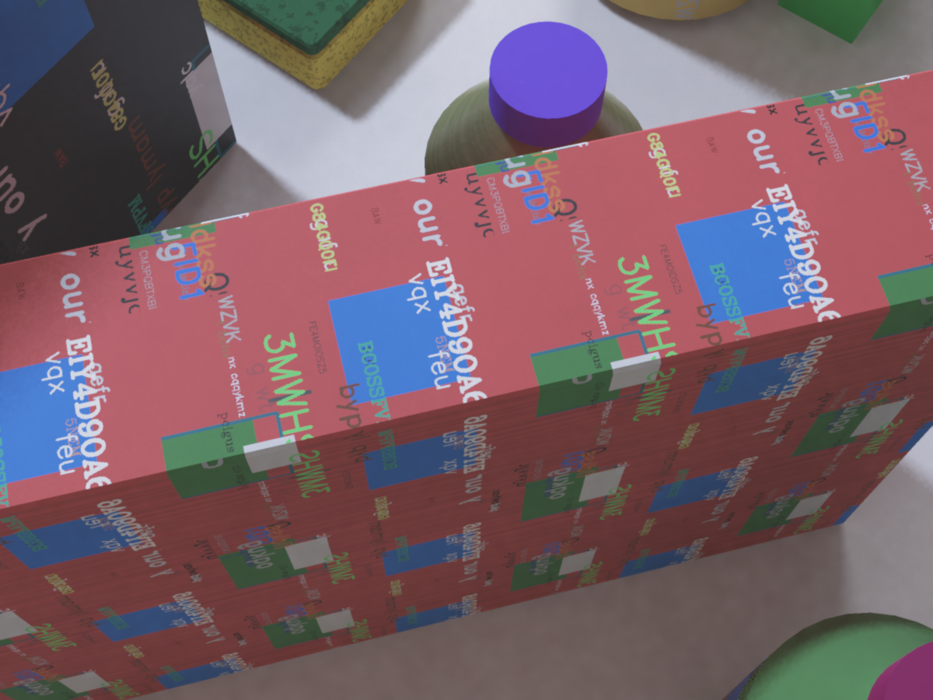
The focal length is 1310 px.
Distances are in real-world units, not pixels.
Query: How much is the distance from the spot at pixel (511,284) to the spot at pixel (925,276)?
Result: roughly 85 mm
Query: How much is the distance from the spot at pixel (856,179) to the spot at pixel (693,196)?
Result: roughly 35 mm
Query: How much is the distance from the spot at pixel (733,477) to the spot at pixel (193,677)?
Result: roughly 178 mm
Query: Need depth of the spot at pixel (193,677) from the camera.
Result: roughly 404 mm
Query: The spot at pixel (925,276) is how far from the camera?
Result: roughly 268 mm
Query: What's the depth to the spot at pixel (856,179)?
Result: roughly 278 mm
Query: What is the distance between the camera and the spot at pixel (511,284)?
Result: roughly 267 mm
